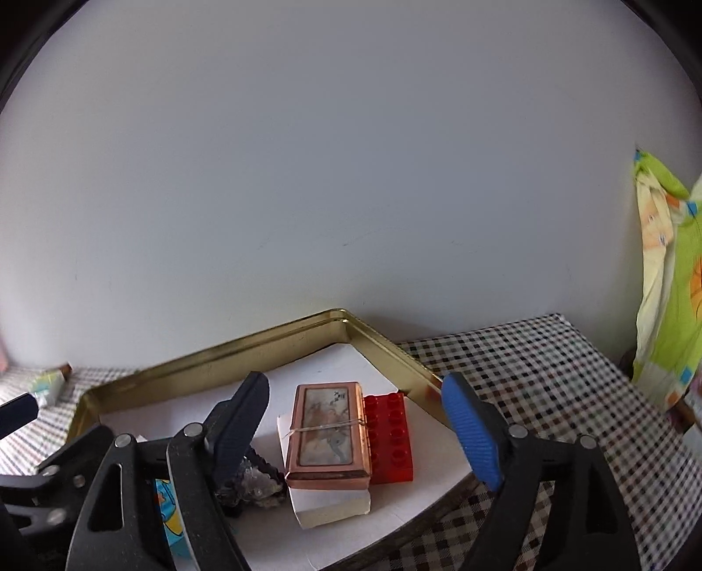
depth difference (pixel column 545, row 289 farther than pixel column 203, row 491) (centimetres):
27.2
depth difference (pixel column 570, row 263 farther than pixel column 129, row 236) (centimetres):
10.5
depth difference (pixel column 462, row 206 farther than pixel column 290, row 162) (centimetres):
4.4
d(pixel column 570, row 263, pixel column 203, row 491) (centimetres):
46.4
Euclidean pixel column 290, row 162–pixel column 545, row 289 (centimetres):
36.6
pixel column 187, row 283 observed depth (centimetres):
24.4
